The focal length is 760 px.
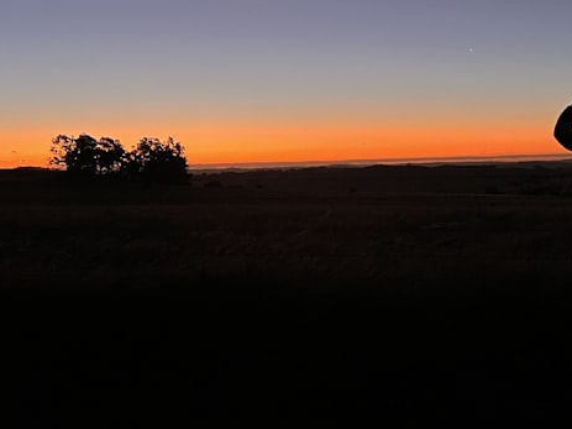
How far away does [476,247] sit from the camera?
60.4 ft

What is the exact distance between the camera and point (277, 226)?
2538cm

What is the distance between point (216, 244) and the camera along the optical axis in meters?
20.4

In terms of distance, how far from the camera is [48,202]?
39.3 meters

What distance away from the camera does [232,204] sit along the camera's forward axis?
38.8 m

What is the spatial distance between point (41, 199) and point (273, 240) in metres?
24.4

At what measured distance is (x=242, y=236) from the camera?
21895mm

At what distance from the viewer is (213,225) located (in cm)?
2610

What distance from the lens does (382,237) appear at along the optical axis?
21.2 metres

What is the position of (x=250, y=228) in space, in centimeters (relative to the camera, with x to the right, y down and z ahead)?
(-116, 44, 2486)

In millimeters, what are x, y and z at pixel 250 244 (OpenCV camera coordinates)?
(-910, 755, 19472)

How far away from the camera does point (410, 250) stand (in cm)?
1747

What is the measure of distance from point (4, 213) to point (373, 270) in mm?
21612

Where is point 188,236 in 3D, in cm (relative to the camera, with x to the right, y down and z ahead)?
(-286, 65, 2232)
